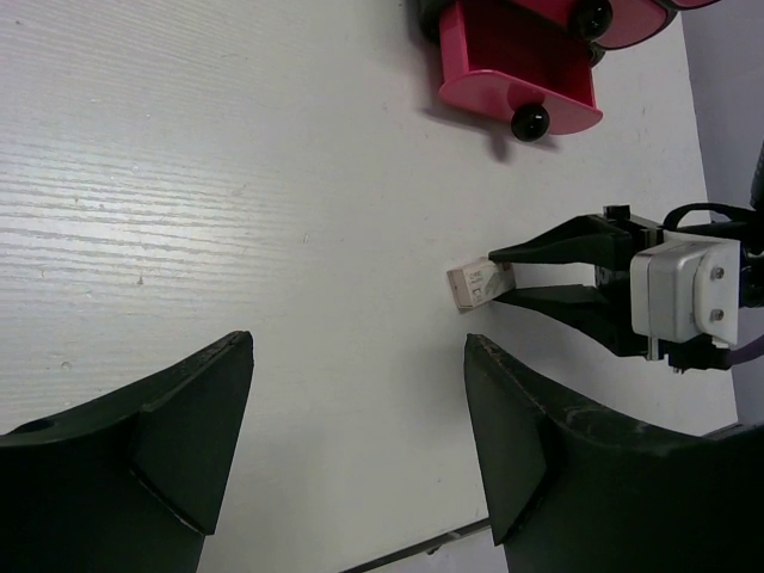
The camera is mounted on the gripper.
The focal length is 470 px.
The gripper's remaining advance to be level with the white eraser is 14.7 centimetres.
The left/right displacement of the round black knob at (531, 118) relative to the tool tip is 13.0 centimetres right.
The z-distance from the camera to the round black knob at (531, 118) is 37.1 centimetres.
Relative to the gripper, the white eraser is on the right.
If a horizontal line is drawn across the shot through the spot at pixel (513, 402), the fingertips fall above it.
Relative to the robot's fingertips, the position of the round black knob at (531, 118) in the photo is higher.
